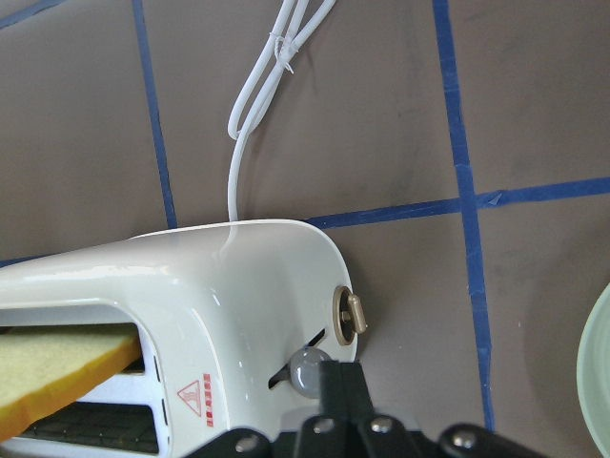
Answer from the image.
1. For this image, is the spot at pixel (374, 101) less than 20 cm away from the camera? Write 1 for yes and 0 for no.
0
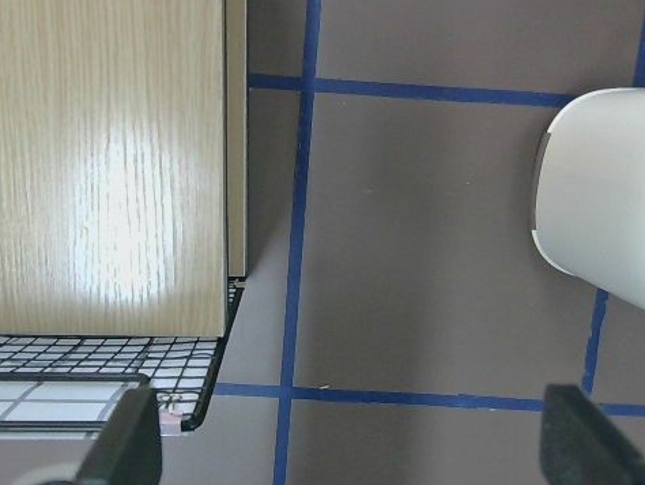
2. For this image, is the spot at pixel (61, 195) less than 60 cm away from the camera? Write 1 for yes and 0 for no.
1
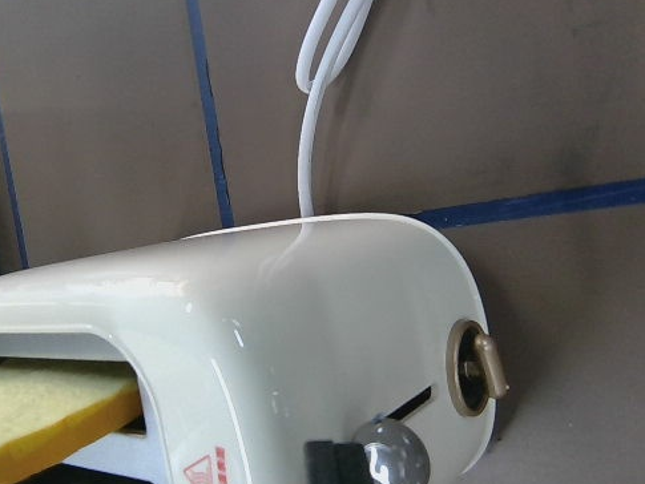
3. For this image, is the spot at pixel (402, 138) less than 50 cm away from the camera? Write 1 for yes and 0 for no.
1
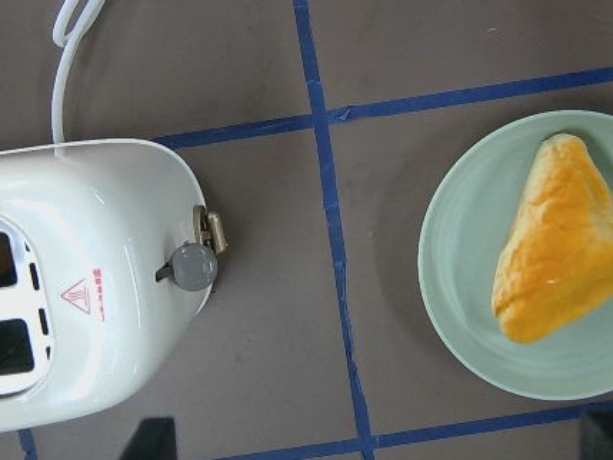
4. For this image, is the spot at pixel (445, 25) less than 30 cm away from the camera? Write 1 for yes and 0 for no.
0
